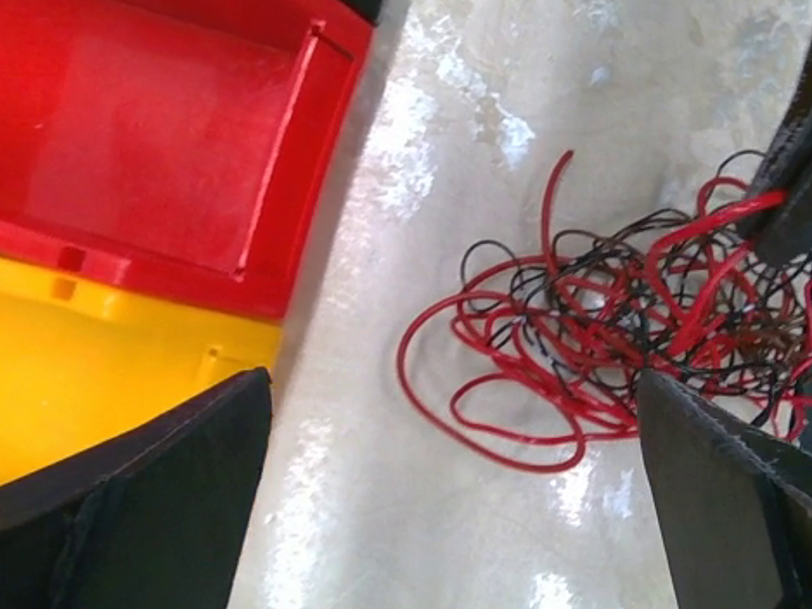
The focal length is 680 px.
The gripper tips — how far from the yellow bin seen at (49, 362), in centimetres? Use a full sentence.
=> The yellow bin seen at (49, 362) sits 21.5 centimetres from the gripper's fingertips.
